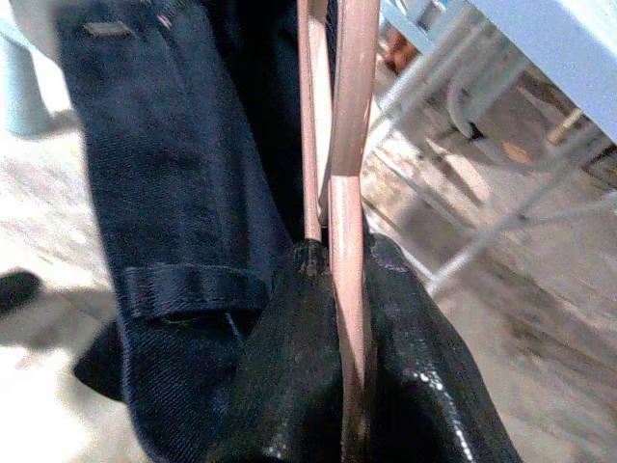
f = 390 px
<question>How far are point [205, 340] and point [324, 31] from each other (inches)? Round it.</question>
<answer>~4 in</answer>
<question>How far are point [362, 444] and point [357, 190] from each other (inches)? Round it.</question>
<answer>~2 in</answer>
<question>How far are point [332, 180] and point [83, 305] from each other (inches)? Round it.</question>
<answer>~31 in</answer>
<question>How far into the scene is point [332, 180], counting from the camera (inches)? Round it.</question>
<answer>~3 in</answer>
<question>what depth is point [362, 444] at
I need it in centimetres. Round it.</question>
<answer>~7 cm</answer>
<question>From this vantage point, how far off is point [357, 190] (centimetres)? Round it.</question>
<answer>~8 cm</answer>
